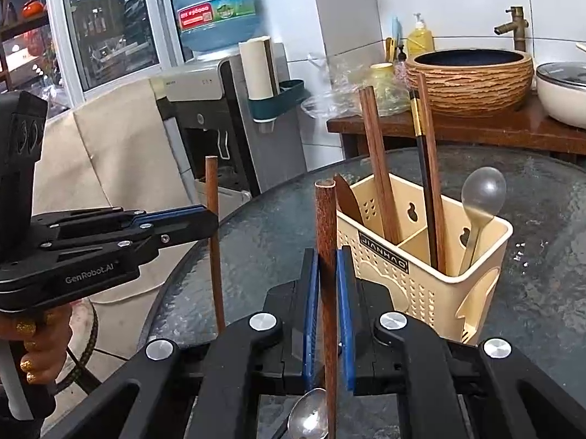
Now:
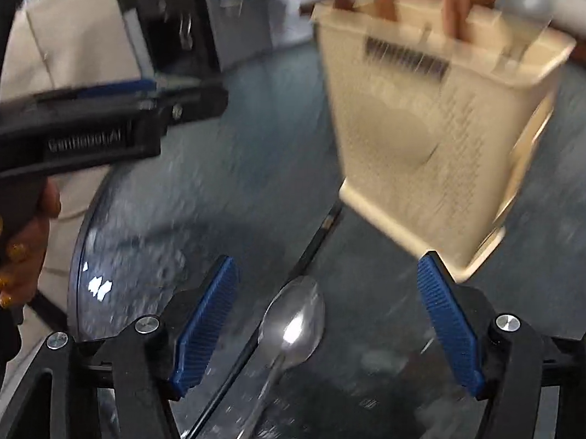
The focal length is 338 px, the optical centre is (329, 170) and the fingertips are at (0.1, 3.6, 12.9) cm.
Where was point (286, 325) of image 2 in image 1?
[306, 419]
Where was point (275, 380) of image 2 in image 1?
out of view
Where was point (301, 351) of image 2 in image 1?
[316, 436]
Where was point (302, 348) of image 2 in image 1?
[317, 434]
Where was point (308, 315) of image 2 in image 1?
[321, 414]
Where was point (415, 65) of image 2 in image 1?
[390, 257]
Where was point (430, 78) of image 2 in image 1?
[399, 266]
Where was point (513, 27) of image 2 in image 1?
[472, 211]
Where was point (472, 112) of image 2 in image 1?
[424, 295]
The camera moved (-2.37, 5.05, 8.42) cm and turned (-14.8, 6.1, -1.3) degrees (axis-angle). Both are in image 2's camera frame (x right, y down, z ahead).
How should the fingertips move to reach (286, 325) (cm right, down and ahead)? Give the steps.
Match in image 1: (306, 419)
Lens distortion: too large to triangulate
Depth ~ 18.7 cm
Right of the camera ~ -2.6 cm
Down from the camera ~ 9.4 cm
From the fingertips = (right, down, depth) - fingertips = (-2.6, 9.4, 18.7) - (0.1, 3.6, 12.9) = (-2.7, 5.8, 5.8) cm
Is that point where the fingertips would close? no
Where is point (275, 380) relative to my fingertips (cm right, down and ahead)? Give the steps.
Match in image 1: out of view, so can't triangulate
Depth ~ 17.8 cm
Right of the camera ~ -3.3 cm
Down from the camera ~ 13.1 cm
From the fingertips = (right, down, depth) - fingertips = (-3.3, 13.1, 17.8) - (0.1, 3.6, 12.9) = (-3.4, 9.5, 4.9) cm
Is that point where the fingertips would close? no
